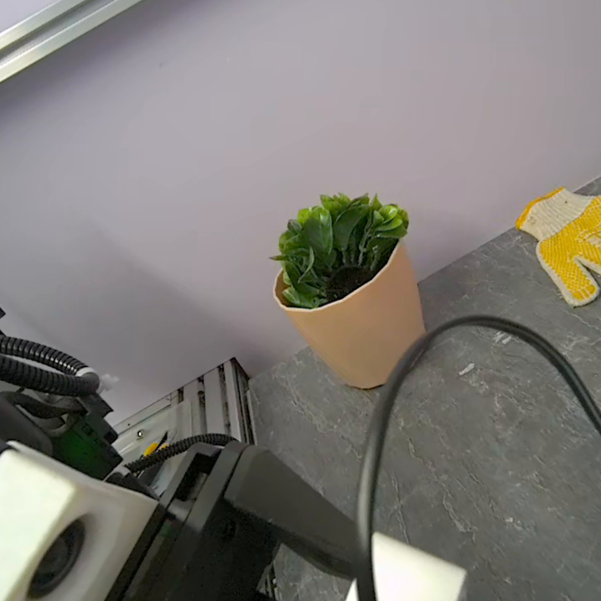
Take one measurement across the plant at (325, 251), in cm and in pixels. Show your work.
Physical span ≈ 12.2 cm
Endpoints: (285, 278), (395, 205)
Apparent span = √((395 - 285)² + (278 - 205)²) = 132 px
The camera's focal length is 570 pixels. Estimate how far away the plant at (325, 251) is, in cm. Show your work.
Distance from the camera = focal length · physical span / apparent span = 570 · 12.2 / 132 = 52.7 cm
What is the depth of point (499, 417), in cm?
49.7
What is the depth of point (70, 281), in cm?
62.8
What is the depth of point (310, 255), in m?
0.51
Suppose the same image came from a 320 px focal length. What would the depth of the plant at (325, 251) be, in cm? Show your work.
Distance from the camera = focal length · physical span / apparent span = 320 · 12.2 / 132 = 29.6 cm
